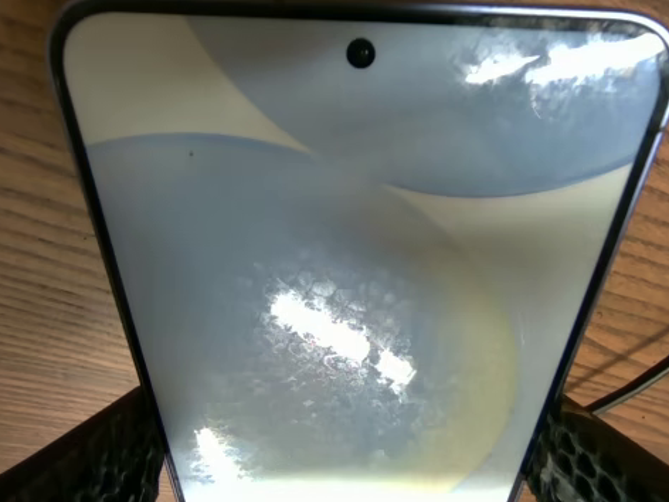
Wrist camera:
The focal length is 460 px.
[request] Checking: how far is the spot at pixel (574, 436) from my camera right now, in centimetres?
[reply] Roughly 7.6 cm.
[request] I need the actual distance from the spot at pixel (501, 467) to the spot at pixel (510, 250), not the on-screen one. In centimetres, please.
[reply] Roughly 4.9 cm.
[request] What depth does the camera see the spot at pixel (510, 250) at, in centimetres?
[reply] Roughly 6.3 cm.
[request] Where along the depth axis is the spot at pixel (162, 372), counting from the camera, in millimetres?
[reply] Roughly 80 mm.
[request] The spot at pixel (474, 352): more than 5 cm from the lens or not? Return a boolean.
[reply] True
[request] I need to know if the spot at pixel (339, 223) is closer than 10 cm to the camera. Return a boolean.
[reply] True
